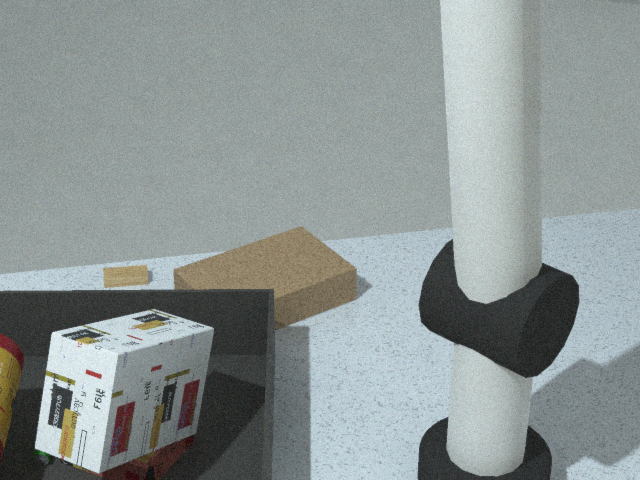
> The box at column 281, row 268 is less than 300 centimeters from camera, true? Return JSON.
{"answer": true}
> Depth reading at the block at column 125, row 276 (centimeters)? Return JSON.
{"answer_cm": 125.5}
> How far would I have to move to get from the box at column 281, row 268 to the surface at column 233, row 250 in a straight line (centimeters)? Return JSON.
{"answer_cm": 6.1}
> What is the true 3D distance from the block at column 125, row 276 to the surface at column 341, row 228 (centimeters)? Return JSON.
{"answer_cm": 153.5}
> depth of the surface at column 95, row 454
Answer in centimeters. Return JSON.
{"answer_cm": 89.2}
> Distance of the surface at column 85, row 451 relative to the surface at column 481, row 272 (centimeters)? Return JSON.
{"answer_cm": 31.8}
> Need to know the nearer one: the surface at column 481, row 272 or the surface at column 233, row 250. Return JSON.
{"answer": "surface at column 481, row 272"}
